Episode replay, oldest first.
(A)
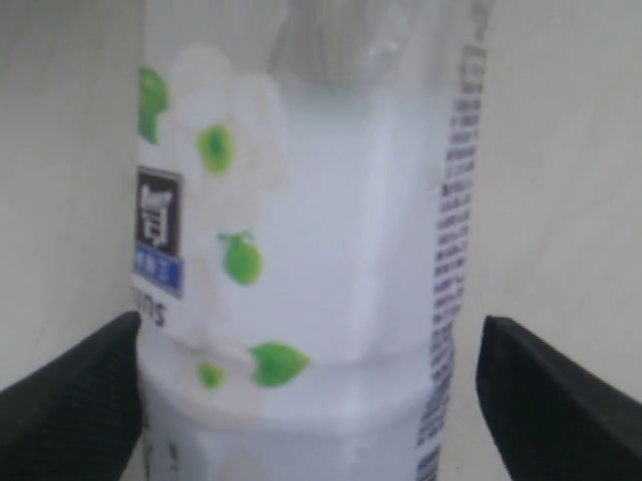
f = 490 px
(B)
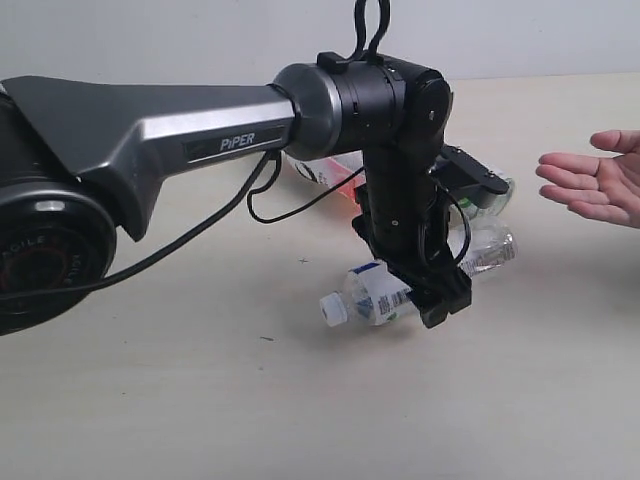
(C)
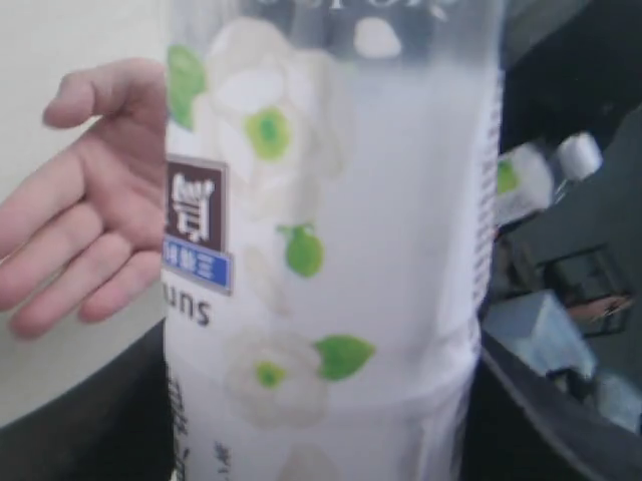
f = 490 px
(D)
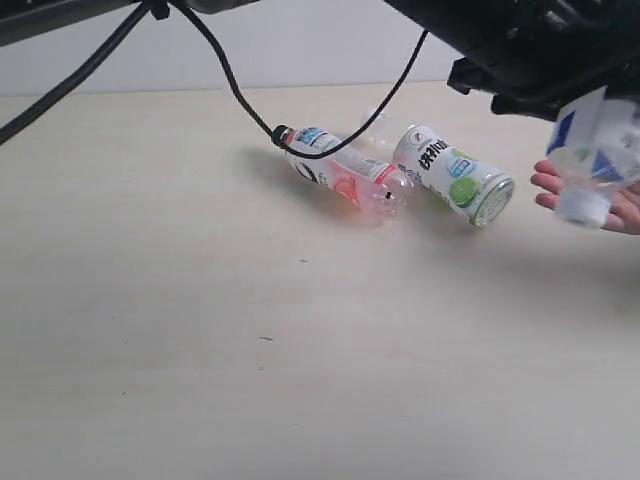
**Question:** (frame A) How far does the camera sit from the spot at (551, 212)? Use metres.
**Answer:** 0.138

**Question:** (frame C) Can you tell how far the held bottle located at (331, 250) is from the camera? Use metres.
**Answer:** 0.078

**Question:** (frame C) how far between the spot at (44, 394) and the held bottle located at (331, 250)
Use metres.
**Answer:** 0.291

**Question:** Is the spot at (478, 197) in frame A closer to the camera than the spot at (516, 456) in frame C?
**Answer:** Nope.

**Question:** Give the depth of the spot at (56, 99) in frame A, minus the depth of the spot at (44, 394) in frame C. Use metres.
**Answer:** -0.173

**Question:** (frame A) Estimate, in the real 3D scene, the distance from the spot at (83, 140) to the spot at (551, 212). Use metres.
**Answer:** 0.125

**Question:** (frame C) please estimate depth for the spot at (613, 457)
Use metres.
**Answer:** 0.065

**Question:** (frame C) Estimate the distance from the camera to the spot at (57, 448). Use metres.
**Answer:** 0.064

